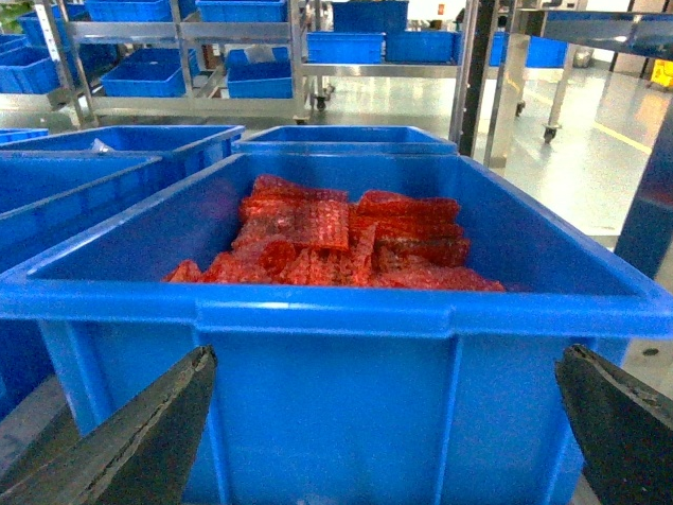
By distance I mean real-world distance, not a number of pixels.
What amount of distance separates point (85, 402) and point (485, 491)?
24.5 cm

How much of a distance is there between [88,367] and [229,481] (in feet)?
0.358

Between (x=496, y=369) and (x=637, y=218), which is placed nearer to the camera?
(x=496, y=369)

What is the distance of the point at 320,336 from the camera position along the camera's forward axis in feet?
0.696

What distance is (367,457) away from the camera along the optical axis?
248 mm

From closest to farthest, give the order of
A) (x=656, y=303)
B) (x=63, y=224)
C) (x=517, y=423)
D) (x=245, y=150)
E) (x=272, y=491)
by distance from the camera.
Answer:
(x=656, y=303)
(x=517, y=423)
(x=272, y=491)
(x=63, y=224)
(x=245, y=150)

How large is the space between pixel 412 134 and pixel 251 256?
691mm

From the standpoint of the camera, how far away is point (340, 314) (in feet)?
0.635

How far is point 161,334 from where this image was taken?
220mm

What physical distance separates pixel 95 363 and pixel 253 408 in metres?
0.089

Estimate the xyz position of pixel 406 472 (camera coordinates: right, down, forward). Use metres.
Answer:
(0.042, 0.132, 0.251)

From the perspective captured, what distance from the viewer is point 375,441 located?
0.242 m

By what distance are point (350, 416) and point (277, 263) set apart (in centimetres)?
22.9

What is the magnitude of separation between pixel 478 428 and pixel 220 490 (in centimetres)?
15.9

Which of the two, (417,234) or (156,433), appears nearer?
(156,433)

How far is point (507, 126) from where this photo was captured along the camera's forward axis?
0.869 m

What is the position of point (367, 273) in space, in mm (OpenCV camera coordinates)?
(32, 22, 442)

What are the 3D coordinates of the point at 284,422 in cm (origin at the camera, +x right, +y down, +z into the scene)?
(-2.9, 9.6, 23.9)

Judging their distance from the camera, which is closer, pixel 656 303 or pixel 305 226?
pixel 656 303

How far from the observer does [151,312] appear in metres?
0.204

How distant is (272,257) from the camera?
441 mm

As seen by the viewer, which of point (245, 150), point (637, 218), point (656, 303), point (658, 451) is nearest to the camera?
point (658, 451)

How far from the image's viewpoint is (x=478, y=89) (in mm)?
865
